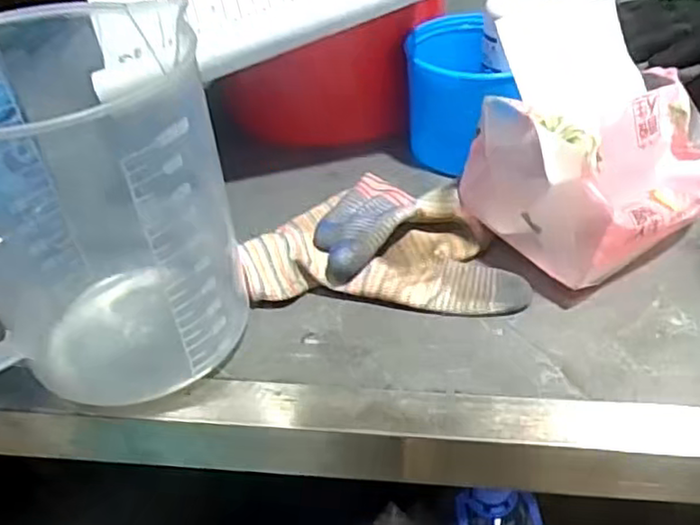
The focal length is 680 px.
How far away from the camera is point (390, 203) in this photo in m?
0.382

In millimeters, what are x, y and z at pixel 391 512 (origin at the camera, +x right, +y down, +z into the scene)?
(28, 163, 437)

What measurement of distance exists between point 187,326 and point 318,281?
0.082 m

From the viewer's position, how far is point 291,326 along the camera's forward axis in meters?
0.343

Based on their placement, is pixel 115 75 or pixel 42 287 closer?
pixel 42 287

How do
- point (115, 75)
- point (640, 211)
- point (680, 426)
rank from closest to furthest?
point (680, 426)
point (640, 211)
point (115, 75)

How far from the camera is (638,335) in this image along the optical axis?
0.318 metres

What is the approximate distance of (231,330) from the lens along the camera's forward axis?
0.323 metres

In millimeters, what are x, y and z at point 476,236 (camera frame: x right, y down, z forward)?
(71, -14, 369)

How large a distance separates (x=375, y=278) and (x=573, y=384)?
112 mm

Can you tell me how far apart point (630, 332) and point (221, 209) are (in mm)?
201

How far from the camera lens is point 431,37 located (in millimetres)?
439

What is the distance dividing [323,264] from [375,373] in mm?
69

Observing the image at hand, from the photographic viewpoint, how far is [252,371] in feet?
1.070

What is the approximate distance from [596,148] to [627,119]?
0.043 meters

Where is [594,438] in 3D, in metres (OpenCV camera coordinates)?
(0.105, 0.075, 0.280)

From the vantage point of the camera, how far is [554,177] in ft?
1.015

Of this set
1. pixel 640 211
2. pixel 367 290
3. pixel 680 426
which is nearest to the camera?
pixel 680 426

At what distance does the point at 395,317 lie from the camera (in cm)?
33.9

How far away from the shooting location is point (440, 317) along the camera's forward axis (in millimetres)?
340

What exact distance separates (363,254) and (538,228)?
8.8cm

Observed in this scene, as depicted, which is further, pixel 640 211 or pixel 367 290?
pixel 367 290
